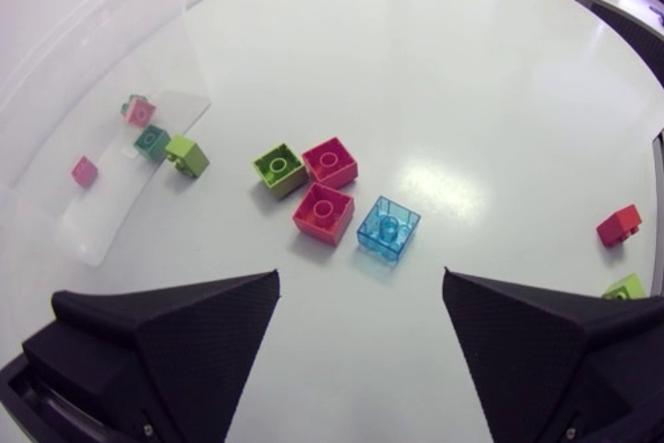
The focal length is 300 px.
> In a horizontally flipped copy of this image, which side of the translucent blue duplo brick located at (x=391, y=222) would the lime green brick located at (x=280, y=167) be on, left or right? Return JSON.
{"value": "right"}
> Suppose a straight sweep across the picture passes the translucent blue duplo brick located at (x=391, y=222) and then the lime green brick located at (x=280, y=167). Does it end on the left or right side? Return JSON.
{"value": "left"}
